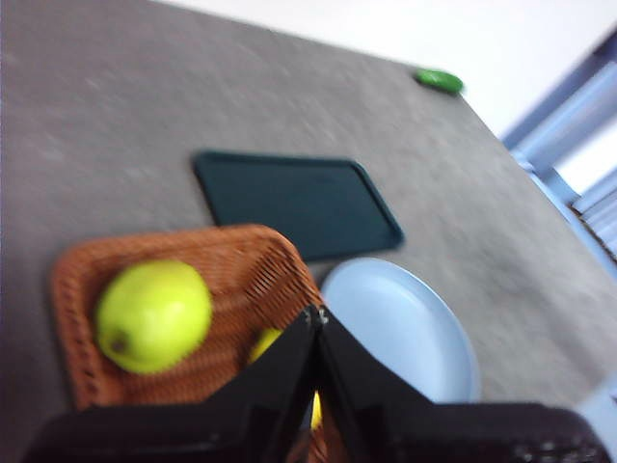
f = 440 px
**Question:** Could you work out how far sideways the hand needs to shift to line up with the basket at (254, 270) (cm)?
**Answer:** left by 5.9 centimetres

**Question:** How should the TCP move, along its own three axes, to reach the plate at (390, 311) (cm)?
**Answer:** right by 8.8 centimetres; down by 19.6 centimetres; forward by 33.6 centimetres

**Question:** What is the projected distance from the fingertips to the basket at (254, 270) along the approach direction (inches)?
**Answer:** 10.2 inches

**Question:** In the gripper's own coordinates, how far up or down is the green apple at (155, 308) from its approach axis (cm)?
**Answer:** down by 7.4 centimetres

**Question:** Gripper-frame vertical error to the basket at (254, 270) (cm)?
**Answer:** down by 10.7 centimetres

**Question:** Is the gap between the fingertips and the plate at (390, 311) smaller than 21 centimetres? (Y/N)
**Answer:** N

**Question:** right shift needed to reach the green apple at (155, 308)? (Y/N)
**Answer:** N

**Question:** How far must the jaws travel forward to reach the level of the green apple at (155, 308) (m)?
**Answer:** 0.135 metres

